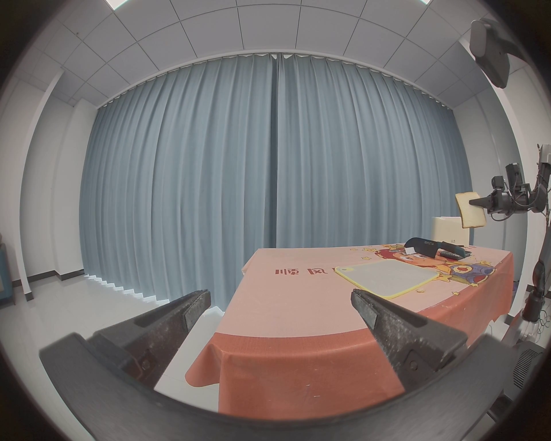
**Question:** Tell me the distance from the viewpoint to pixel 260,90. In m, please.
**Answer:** Roughly 1.20 meters

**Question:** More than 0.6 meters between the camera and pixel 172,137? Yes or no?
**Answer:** Yes

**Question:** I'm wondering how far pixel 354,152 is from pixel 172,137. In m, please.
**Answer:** Roughly 1.78 meters

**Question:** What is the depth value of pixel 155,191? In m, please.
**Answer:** Roughly 1.21 meters

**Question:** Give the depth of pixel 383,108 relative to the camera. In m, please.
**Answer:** Roughly 1.21 meters

